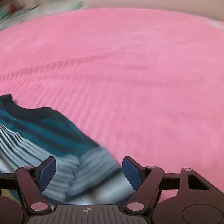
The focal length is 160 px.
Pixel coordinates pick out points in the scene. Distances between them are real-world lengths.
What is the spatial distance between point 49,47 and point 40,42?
0.10 meters

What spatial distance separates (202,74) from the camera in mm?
333

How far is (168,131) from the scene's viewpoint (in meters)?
0.25

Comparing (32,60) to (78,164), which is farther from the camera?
(32,60)

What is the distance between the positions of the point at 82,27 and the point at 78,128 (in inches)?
18.75

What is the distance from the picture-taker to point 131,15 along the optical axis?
63.0 centimetres

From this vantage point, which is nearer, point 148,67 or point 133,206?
point 133,206

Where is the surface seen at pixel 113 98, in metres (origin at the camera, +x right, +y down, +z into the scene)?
(0.002, -0.025, 0.307)

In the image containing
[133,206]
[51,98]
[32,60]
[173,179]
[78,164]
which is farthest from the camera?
[32,60]

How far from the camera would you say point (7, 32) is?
2.614ft

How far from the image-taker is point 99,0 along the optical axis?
0.85 meters

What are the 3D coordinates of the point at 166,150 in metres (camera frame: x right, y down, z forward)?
(0.082, 0.054, 0.230)

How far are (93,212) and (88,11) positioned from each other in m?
0.91

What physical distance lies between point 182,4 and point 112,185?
1003 millimetres

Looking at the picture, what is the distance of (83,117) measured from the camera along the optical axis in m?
0.28

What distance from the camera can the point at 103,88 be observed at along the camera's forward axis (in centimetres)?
32.8

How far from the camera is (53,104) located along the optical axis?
0.31 meters
